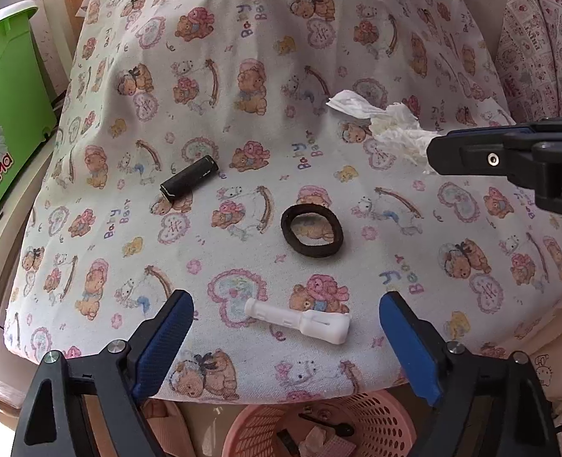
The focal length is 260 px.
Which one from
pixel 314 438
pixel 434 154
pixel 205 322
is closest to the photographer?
pixel 434 154

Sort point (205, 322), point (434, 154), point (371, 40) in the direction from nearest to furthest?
point (434, 154), point (205, 322), point (371, 40)

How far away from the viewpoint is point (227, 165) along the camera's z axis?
0.209 m

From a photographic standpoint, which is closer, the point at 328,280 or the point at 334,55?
the point at 328,280

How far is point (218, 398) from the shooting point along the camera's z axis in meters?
0.107

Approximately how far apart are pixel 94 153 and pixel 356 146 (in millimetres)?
238

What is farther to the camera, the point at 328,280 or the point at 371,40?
the point at 371,40

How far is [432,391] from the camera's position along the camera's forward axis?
56 mm

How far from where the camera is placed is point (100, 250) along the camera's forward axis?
168 mm

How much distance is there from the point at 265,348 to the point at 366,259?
7.5 cm

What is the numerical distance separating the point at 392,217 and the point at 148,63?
0.756ft

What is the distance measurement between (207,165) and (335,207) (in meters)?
0.105

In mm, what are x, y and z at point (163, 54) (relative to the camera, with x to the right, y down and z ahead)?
(-100, -146, 165)

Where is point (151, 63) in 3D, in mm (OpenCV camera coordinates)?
(-111, -140, 168)

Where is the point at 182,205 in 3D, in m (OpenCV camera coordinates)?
(-0.075, -0.017, 0.187)

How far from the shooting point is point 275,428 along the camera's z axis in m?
0.392

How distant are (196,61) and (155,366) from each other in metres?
0.214

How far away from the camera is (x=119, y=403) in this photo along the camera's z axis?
0.044m

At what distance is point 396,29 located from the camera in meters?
0.165

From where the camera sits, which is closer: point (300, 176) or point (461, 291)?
point (461, 291)

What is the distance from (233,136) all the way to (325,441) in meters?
0.529

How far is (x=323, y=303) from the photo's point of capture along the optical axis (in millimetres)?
131

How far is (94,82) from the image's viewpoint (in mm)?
209
